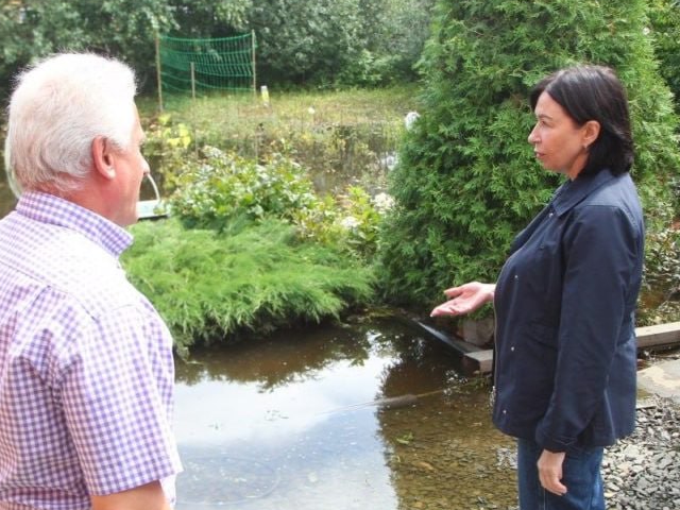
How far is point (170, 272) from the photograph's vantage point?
671 cm

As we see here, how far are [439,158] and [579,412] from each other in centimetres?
358

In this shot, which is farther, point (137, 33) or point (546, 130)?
point (137, 33)

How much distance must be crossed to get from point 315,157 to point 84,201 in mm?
12017

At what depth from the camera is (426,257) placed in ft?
20.0

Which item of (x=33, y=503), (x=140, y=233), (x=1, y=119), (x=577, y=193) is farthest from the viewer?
(x=1, y=119)

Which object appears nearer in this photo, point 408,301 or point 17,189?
point 17,189

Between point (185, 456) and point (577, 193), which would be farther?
point (185, 456)

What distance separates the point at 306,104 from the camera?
20.4 meters

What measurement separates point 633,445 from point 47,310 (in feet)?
12.4

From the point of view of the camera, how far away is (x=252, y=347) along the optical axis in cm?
639

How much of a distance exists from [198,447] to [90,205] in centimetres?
333

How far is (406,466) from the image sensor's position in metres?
4.55

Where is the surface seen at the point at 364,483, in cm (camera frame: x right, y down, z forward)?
(12, 110, 438)

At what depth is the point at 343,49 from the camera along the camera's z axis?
24.7 m

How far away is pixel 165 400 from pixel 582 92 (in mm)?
1498

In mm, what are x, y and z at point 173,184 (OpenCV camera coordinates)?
(-1616, -685, 8941)

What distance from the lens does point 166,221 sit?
25.5 ft

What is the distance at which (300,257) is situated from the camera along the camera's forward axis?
703cm

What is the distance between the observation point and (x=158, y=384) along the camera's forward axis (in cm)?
160

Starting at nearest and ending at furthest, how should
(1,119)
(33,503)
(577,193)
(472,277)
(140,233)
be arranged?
(33,503) < (577,193) < (472,277) < (140,233) < (1,119)

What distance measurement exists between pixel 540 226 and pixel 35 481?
160cm

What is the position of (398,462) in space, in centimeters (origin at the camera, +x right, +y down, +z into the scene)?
(30, 104, 460)
